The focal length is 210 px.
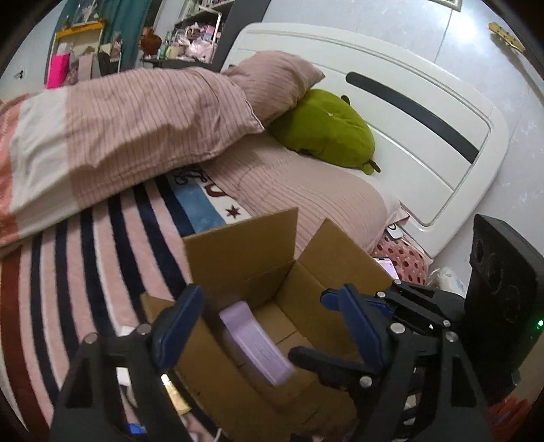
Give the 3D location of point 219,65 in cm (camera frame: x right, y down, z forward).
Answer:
(-33.7, -106.8, 100.7)

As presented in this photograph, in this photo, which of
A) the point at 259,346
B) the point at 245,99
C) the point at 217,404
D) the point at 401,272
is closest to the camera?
the point at 217,404

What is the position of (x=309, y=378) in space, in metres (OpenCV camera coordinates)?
(0.056, 0.216, 0.243)

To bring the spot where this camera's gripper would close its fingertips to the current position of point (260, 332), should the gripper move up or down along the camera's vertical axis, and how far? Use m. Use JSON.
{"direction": "down", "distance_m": 0.079}

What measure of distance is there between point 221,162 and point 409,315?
49.4 cm

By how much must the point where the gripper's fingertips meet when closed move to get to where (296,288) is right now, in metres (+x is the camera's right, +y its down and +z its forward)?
(0.035, 0.044, 0.141)

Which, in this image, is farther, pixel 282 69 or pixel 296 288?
pixel 282 69

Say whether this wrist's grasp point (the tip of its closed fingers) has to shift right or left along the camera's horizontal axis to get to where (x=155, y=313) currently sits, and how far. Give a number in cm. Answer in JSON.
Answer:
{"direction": "left", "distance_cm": 7.6}

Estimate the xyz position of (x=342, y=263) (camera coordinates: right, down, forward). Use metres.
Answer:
(0.078, 0.037, 0.217)

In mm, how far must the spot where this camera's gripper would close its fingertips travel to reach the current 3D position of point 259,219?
81

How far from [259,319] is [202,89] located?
1.537 ft

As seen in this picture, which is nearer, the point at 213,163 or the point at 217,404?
the point at 217,404

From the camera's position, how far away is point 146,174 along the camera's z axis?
1.177 ft

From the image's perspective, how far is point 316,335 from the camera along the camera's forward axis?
0.879 feet

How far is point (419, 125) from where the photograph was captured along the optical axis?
1.530 feet

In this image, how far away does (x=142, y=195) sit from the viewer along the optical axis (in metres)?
0.405

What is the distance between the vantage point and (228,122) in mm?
389

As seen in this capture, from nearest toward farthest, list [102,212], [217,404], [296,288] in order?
[217,404]
[296,288]
[102,212]

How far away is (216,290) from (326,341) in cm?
17.4

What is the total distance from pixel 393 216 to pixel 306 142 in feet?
1.097

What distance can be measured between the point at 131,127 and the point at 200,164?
0.763 ft

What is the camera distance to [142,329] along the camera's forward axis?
0.238ft

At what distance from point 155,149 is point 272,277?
0.335 m

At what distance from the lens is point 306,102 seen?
0.525m

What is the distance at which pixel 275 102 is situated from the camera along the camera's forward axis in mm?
457

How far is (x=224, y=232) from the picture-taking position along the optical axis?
17.5cm

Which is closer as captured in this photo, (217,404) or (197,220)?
(217,404)
